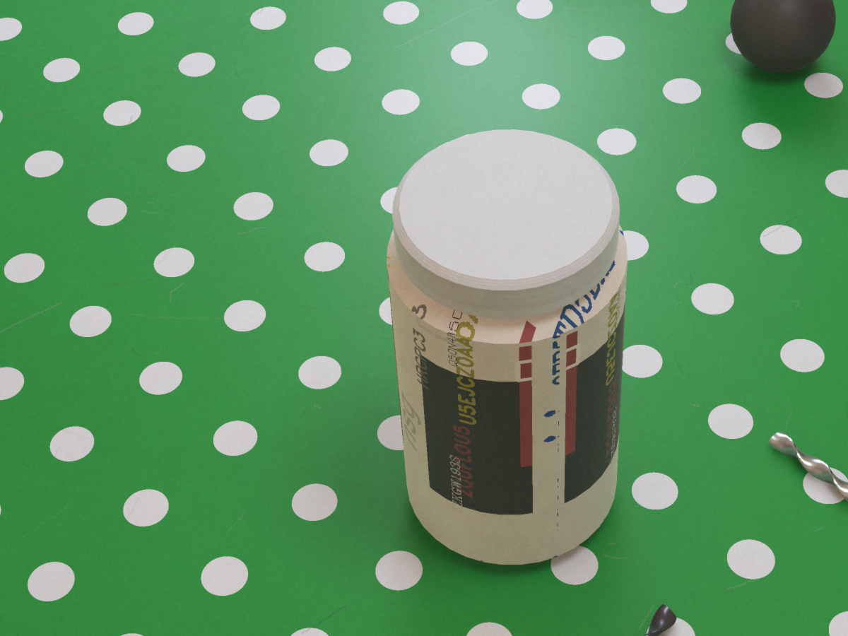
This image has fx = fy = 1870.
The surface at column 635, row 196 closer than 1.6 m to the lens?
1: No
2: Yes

2

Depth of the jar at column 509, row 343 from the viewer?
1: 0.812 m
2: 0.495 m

2

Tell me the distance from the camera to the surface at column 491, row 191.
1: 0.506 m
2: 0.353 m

1

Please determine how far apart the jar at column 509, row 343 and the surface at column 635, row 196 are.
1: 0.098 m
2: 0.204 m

2

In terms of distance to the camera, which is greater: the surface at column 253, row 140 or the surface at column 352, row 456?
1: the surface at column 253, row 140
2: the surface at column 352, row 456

1

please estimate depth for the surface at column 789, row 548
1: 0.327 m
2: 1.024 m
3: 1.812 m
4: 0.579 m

4

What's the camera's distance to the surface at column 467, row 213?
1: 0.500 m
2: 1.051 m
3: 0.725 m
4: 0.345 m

1

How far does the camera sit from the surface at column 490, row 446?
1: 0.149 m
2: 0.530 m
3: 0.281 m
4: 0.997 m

2

